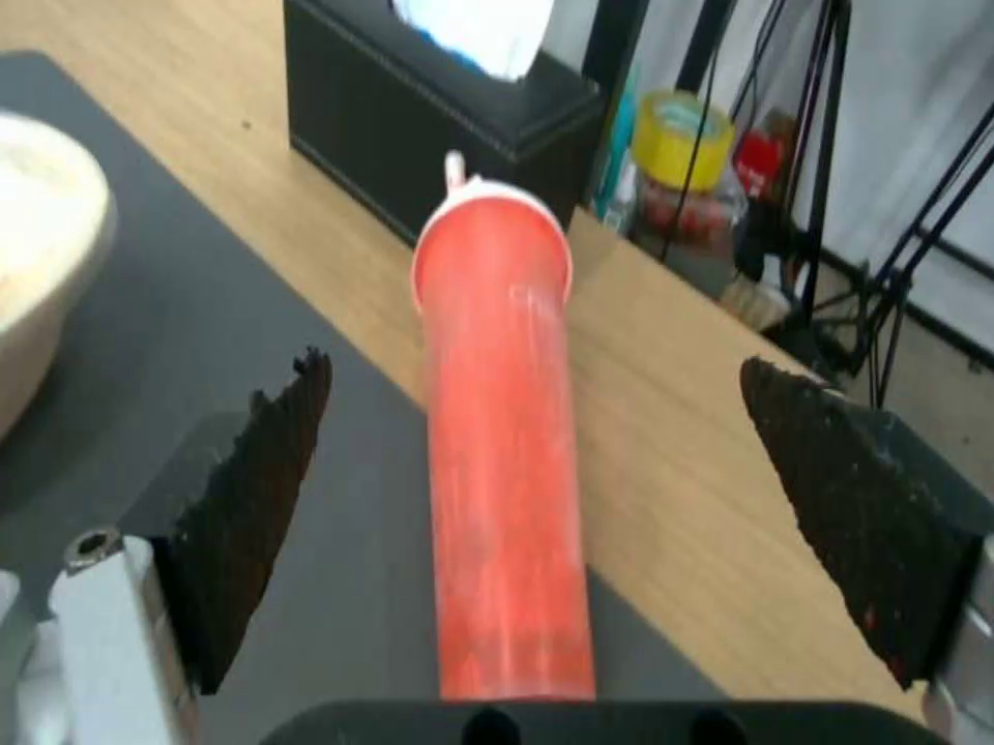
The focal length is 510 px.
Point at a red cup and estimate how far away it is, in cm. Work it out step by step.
Location: (507, 434)
Edges: (427, 430), (573, 422)
Apparent size = √((573 − 427)² + (430 − 422)²) = 146 px
Physical size ≈ 6.7 cm
Distance from the camera = focal length × physical size ÷ apparent size = 510 × 6.7 ÷ 146 = 23.4 cm
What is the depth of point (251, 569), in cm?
9.1
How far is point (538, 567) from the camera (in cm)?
19.1
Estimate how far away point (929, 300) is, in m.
1.97
